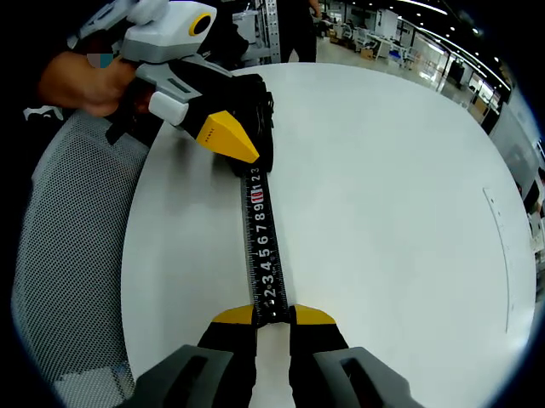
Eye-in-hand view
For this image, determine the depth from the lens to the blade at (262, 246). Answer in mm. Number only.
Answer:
122
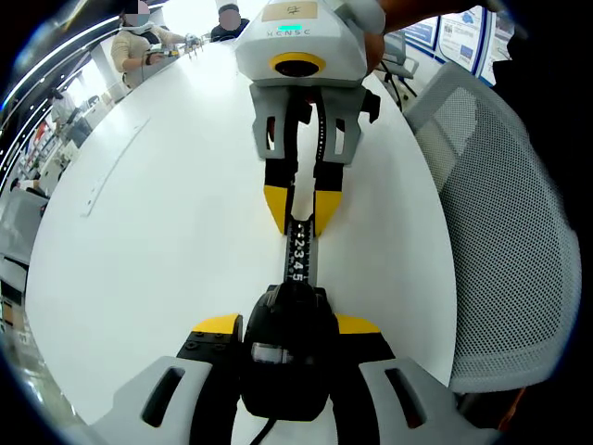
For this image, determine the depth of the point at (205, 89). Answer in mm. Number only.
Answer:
384
